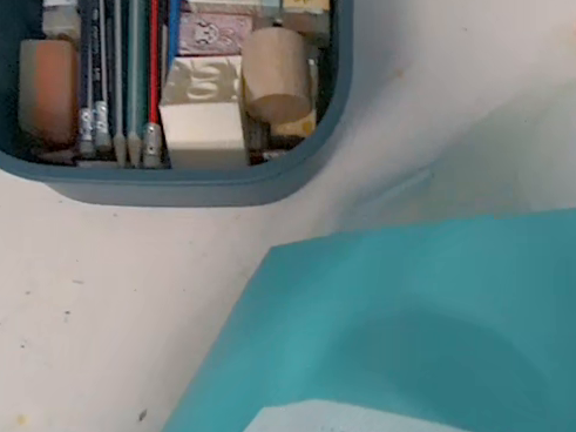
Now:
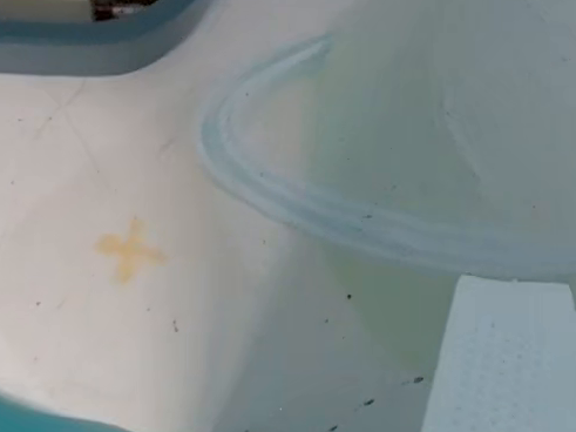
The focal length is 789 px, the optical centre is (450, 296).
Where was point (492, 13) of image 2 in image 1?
[574, 137]
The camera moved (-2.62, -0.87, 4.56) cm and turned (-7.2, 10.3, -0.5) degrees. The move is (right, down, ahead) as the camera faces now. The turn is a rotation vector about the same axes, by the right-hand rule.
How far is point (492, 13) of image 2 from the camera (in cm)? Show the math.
Same point in image 1: (574, 137)
Lens distortion: small, but non-square pixels can throw off triangulation
Depth ≈ 34.5 cm
